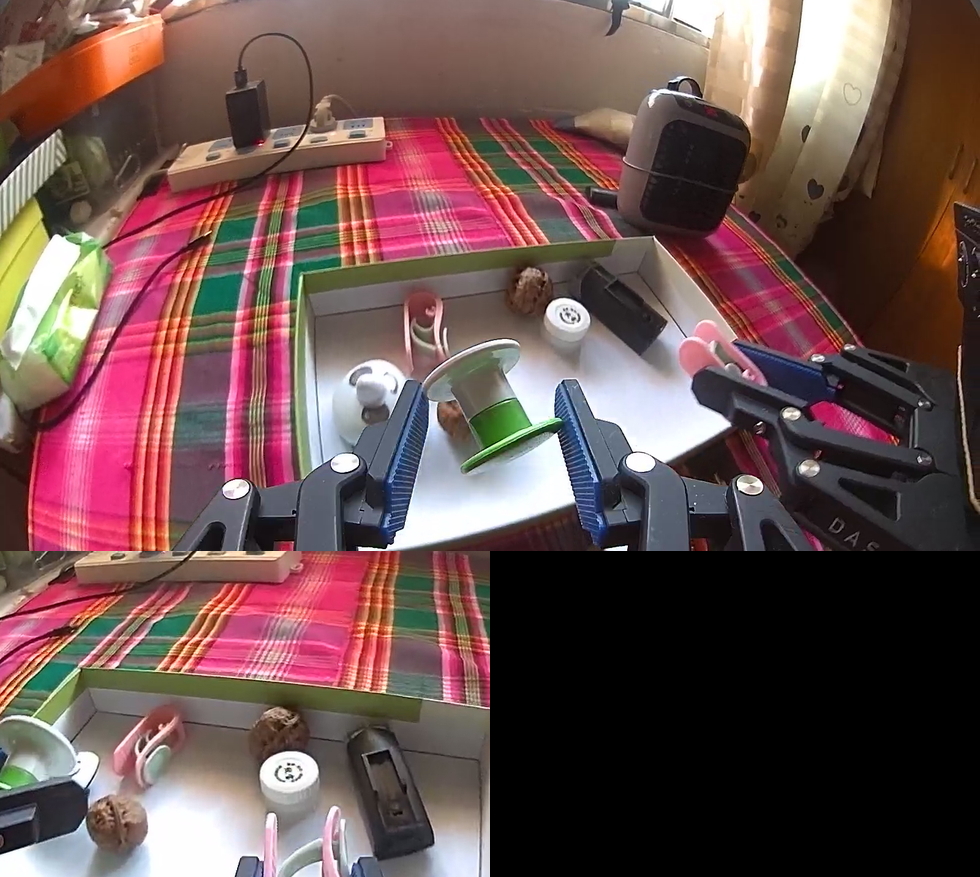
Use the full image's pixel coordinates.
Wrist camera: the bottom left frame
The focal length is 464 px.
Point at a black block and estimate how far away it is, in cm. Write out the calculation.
Location: (389, 800)
Endpoints: (360, 798), (414, 782)
Apparent size = √((414 - 360)² + (798 - 782)²) = 56 px
Physical size ≈ 2.4 cm
Distance from the camera = focal length × physical size / apparent size = 464 × 2.4 / 56 = 19.9 cm
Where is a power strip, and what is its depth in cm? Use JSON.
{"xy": [200, 562], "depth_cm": 41.7}
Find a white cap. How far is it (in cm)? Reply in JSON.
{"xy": [289, 779], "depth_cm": 20.6}
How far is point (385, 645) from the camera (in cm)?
32.0
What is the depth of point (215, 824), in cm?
21.2
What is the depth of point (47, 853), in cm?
20.1
